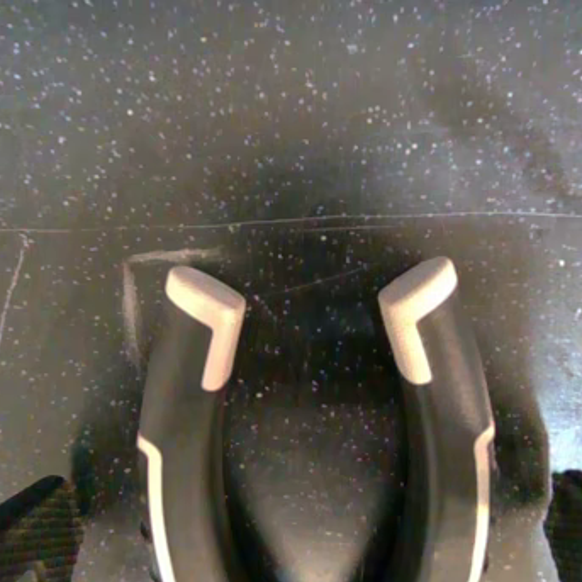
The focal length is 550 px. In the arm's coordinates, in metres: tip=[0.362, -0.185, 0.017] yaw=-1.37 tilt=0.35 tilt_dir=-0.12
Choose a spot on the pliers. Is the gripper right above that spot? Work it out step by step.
Pliers: pixel (194, 423)
Where the gripper would land: (300, 499)
Offset right in the picture ≈ -0.016 m
Offset up in the picture ≈ 0.020 m
Picture right, in the arm's axes = (cos(yaw), sin(yaw)) = (cos(-1.37), sin(-1.37)) = (0.199, -0.980)
Picture up, in the arm's axes = (-sin(yaw), cos(yaw)) = (0.980, 0.199)
Move = offset right × picture right + offset up × picture up = -0.016 × (0.199, -0.980) + 0.020 × (0.980, 0.199) = (0.016, 0.020) m
New position = tip + move = (0.362, -0.185) + (0.016, 0.020) = (0.378, -0.165) m
Distance to move = √(0.016² + 0.020²) = 0.026 m
Lined up (within 0.02 m)? 0.026 ≥ 0.02, so no
